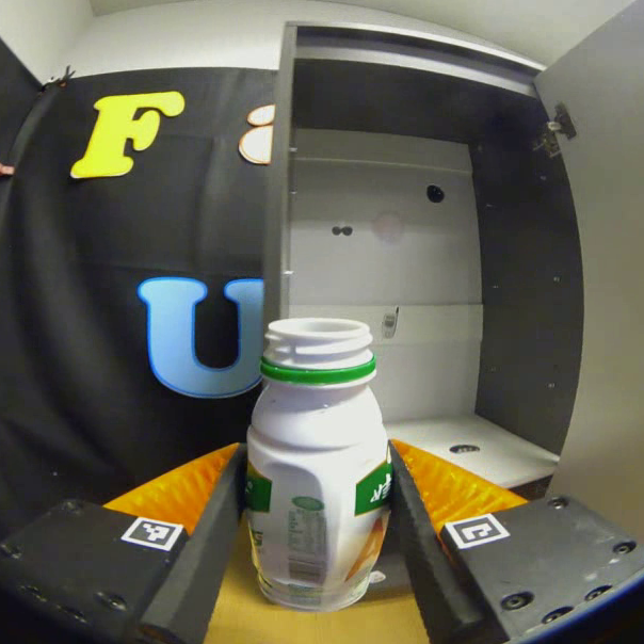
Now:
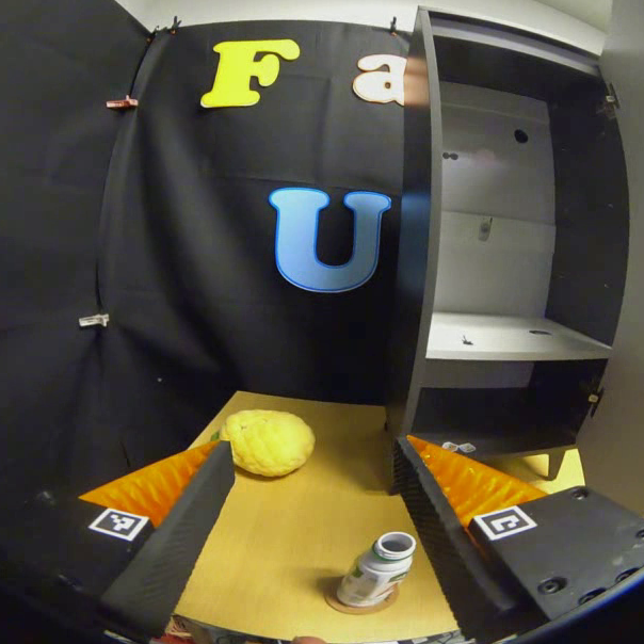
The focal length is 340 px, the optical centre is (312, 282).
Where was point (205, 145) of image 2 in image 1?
[73, 224]
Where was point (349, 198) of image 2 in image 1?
[230, 288]
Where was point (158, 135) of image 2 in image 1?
[29, 211]
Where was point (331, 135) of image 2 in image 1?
[210, 209]
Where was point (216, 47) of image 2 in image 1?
[98, 103]
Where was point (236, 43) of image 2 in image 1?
[118, 97]
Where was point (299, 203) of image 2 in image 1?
[171, 295]
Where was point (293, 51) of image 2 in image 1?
[177, 106]
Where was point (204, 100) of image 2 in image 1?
[74, 169]
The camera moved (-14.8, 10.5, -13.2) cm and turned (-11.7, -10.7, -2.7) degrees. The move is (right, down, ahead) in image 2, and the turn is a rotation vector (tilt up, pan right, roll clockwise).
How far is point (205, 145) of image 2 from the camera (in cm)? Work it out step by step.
Match in image 1: (73, 224)
Lens distortion: too large to triangulate
Depth by eye ~ 88.0 cm
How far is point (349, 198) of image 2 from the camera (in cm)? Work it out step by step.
Match in image 1: (230, 288)
Lens distortion: too large to triangulate
Depth by eye ~ 89.2 cm
